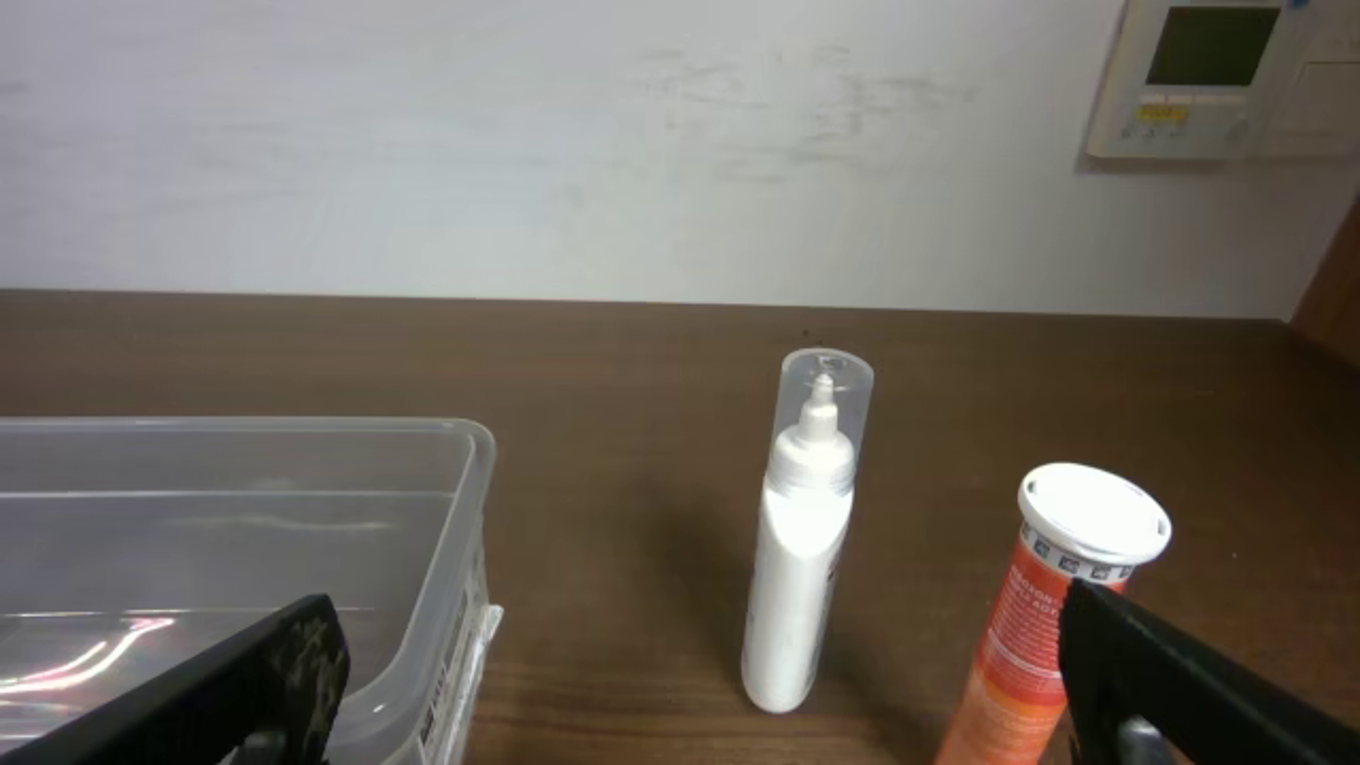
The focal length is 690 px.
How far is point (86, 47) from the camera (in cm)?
53.0
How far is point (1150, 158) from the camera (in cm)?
55.1
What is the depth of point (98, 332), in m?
0.553
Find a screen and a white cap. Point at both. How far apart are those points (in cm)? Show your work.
Screen: at (1220, 77), depth ~ 51.7 cm
White cap: at (1095, 513), depth ~ 16.9 cm
Difference across the image ~ 40.5 cm
Depth difference = 51.7 - 16.9 = 34.8 cm
Distance = sqrt(difference across the image**2 + depth difference**2) = sqrt(40.5**2 + 34.8**2) = 53.4 cm
